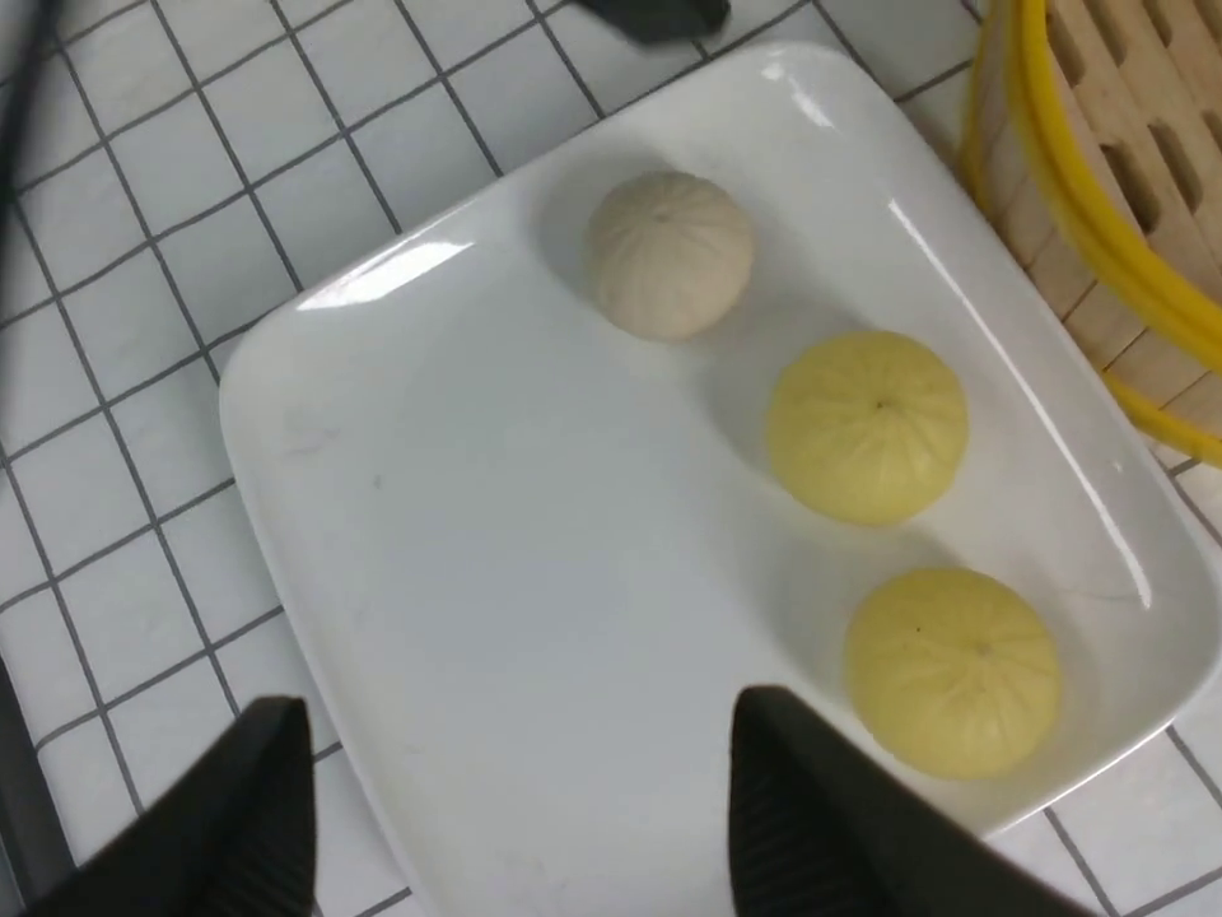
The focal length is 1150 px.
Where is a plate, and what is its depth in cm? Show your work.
Location: (522, 572)
Edge pixels: (341, 739), (1063, 329)
Span in pixels = √((1063 - 341)² + (739 - 329)²) = 830 px
Actual span ≈ 24.6 cm
Distance = focal length · actual span / span in pixels = 1150 · 24.6 / 830 = 34.1 cm
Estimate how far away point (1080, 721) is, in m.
0.32
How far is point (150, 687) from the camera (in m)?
0.40
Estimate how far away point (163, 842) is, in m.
0.09
